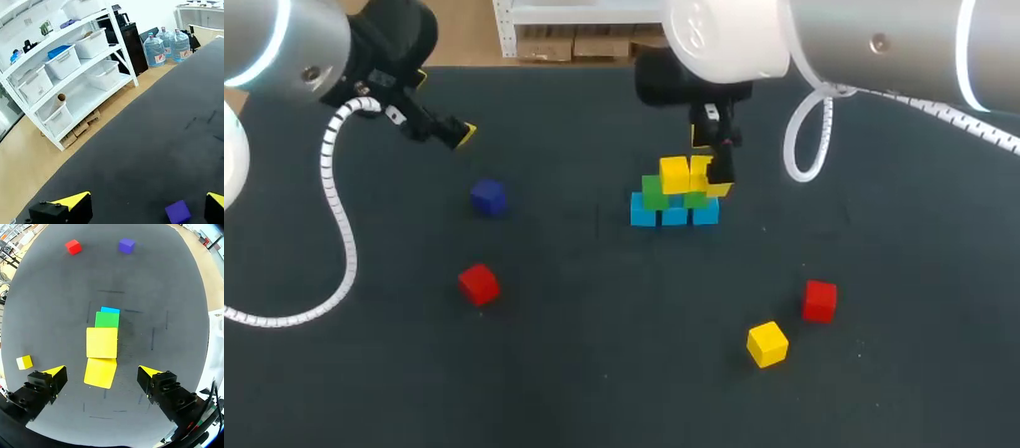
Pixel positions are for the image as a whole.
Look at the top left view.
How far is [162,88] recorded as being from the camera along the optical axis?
448 mm

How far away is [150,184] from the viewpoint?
0.840 ft

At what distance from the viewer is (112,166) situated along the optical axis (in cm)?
32.0

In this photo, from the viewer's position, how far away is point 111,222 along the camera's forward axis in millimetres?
231

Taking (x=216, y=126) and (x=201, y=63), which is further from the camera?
(x=201, y=63)

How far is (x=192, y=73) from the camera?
0.449 m

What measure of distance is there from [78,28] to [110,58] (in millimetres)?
623

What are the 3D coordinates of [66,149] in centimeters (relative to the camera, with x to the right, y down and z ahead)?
(-49.3, 37.2, 158.5)

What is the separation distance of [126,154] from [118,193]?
8.9 centimetres

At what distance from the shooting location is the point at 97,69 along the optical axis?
5.808 ft

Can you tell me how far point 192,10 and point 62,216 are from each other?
3.575 m

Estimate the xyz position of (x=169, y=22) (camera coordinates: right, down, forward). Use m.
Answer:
(0.932, -1.686, 2.433)

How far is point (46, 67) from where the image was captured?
4.344ft

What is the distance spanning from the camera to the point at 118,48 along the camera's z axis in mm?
1573

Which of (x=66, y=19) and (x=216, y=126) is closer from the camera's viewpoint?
(x=216, y=126)

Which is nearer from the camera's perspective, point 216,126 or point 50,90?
point 216,126

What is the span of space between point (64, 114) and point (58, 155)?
443 millimetres
